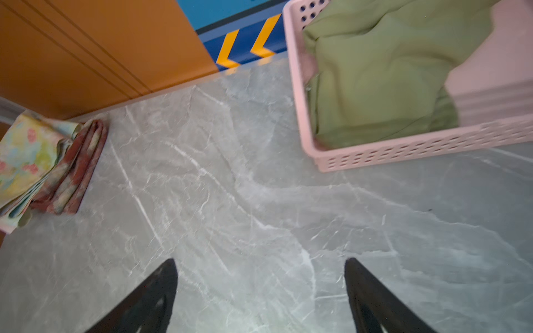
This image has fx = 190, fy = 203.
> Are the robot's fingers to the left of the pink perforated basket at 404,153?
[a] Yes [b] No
a
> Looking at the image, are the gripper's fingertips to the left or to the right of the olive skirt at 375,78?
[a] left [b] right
a
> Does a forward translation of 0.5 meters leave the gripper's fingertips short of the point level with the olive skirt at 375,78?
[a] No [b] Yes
a
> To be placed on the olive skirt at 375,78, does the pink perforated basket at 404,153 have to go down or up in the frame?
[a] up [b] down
a
